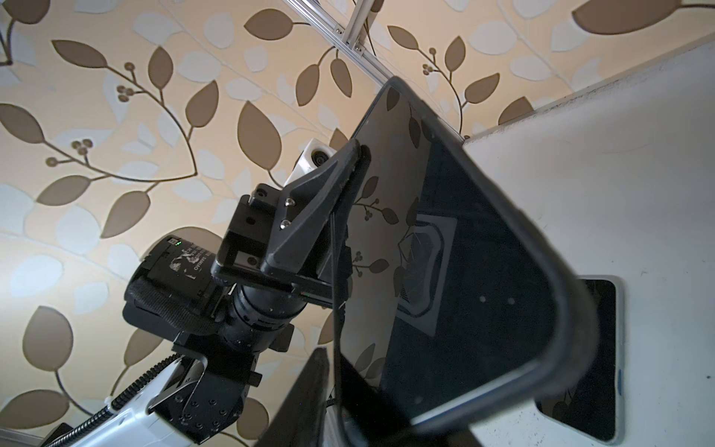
Let me know the depth of point (531, 162). (in centimeters) approximately 47.9 centimetres
Is point (247, 270) out past 6.2 centimetres from the camera? Return a boolean. true
Range to point (481, 177)? (in centimeters) approximately 6.4 centimetres
is point (193, 403) closer than 32 centimetres to the camera
Return a boolean. true
Point (277, 249) is how far from the camera? (in centimeters) approximately 14.5 centimetres
What is the direct line distance between point (531, 162) and point (75, 105)? (in centimeters) approximately 89.4 centimetres
For this image, determine the depth of point (75, 105). (in centimeters) approximately 49.1 centimetres
Report the depth value at point (474, 70). (in centimeters) approximately 57.1 centimetres
